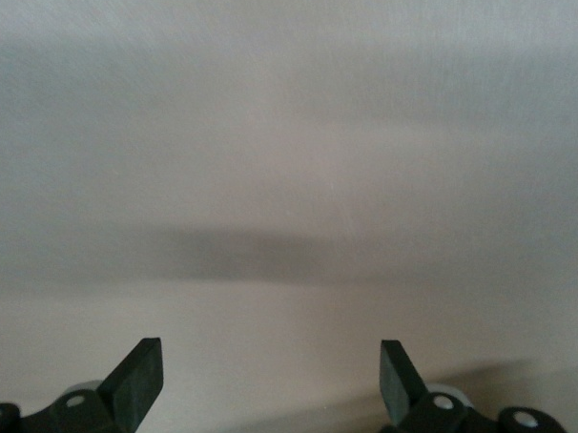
In this photo, of the point at 68,181 and the point at 100,360, the more distant one is the point at 100,360.
Seen from the camera, of the point at 69,241 and the point at 154,23 the further one is the point at 69,241.
The distance between the lens and the point at 177,91 is 18 centimeters.
The camera is separated from the point at 359,3 by 17 centimeters.
The picture puts the point at 511,58 at a depth of 18 centimeters.
In the real scene, the point at 69,241 and the point at 154,23 are separated by 13 centimeters, point to point.
A string stretched from the point at 68,181 to the point at 359,3 would measure 18 centimeters.
